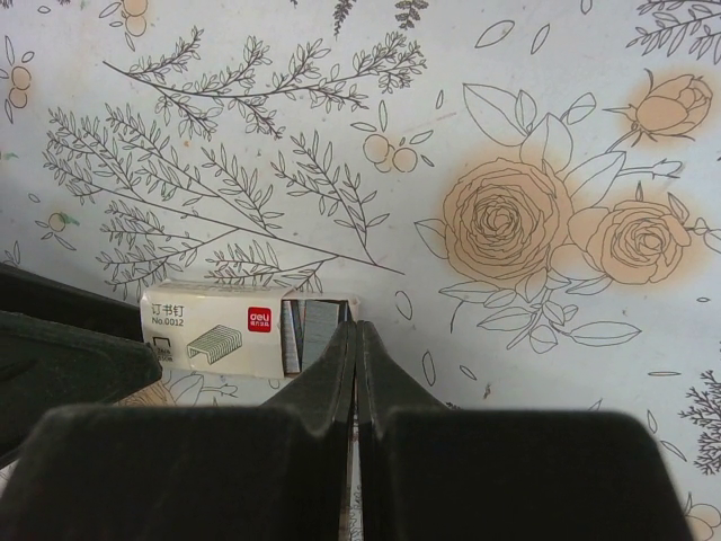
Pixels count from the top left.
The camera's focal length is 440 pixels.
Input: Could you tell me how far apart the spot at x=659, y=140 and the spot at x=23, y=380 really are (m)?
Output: 0.199
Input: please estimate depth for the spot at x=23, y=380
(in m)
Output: 0.128
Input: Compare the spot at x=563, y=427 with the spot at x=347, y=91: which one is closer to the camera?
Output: spot at x=563, y=427
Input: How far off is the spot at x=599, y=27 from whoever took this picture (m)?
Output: 0.127
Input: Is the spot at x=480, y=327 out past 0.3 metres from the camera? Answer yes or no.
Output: no
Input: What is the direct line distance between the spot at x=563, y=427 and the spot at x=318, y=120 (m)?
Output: 0.138
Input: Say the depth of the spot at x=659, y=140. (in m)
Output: 0.129
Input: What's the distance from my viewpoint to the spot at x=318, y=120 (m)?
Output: 0.151
